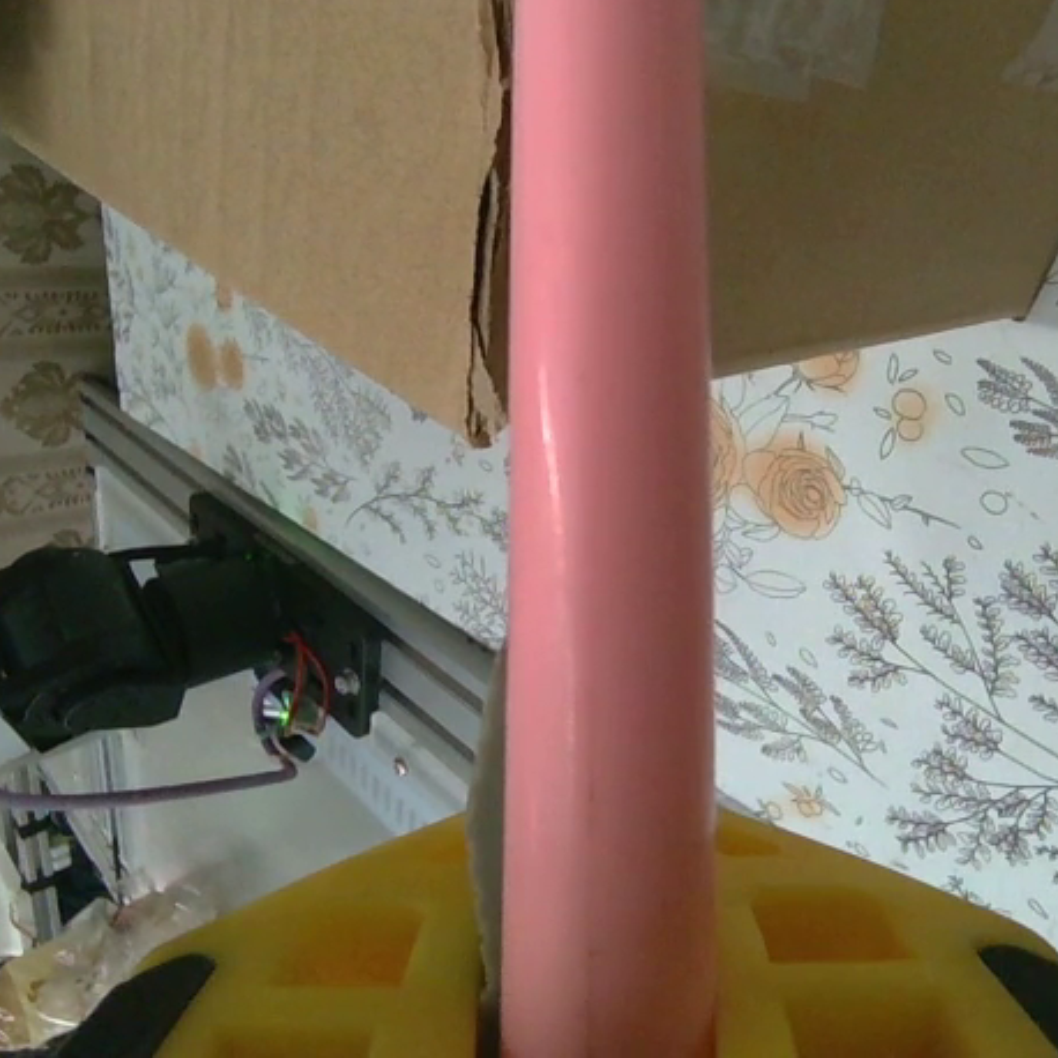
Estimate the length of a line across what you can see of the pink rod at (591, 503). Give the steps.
Actual size: about 1.2 cm
Edge pixels: (513, 503), (708, 503)
Size in pixels = 708 - 513 = 195 px
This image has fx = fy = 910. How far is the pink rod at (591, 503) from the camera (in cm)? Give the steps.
Depth = focal length * actual size / size in pixels = 910 * 1.2 / 195 = 5.6 cm
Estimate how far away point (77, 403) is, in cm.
70.7
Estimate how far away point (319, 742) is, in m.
0.52
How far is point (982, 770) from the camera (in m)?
0.24
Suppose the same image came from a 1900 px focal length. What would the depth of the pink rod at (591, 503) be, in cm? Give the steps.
Depth = focal length * actual size / size in pixels = 1900 * 1.2 / 195 = 11.7 cm
